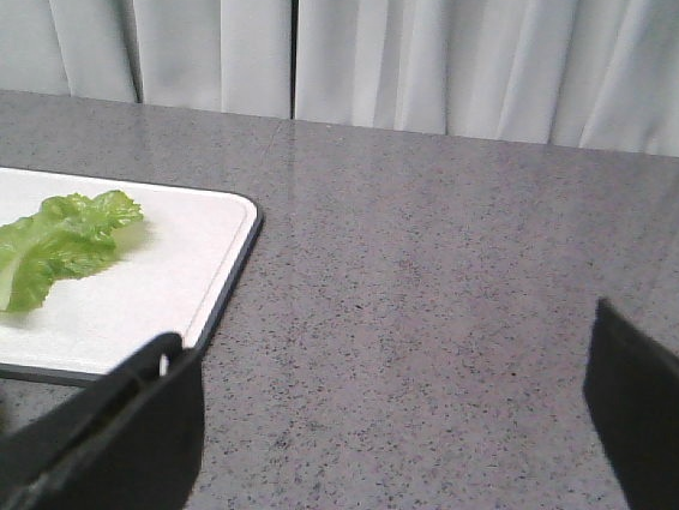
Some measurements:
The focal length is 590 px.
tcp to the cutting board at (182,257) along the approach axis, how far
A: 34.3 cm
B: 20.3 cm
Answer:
A
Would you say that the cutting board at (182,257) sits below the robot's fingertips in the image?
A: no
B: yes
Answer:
A
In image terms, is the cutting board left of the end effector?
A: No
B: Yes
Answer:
B
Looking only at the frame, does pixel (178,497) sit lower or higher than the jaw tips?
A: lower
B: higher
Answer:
A
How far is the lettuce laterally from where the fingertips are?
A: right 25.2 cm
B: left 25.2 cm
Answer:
B
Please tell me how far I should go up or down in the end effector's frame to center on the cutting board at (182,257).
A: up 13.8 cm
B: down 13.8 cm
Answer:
B
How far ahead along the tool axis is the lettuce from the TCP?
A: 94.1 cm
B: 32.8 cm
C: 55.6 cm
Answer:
B
